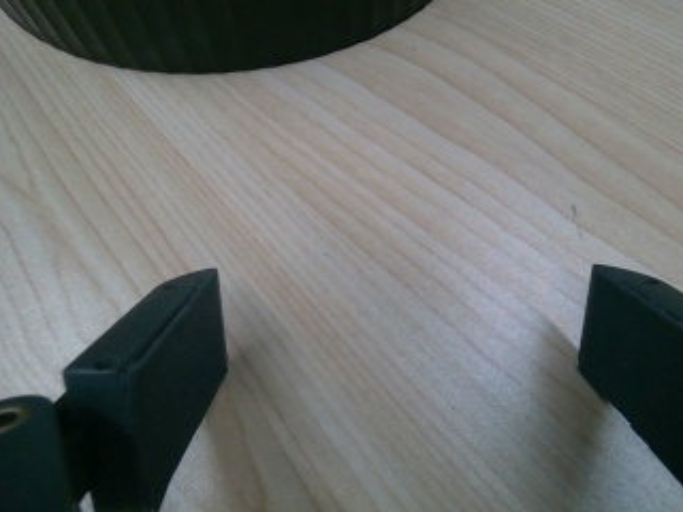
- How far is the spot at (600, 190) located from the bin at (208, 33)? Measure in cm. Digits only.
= 12
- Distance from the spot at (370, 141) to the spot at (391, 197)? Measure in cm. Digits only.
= 2
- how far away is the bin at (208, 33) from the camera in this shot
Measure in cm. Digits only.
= 14
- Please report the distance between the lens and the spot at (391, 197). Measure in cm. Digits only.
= 12
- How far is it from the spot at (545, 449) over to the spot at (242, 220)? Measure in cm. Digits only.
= 9
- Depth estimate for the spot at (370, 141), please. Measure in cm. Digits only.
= 13
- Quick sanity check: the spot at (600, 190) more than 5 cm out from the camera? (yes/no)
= yes
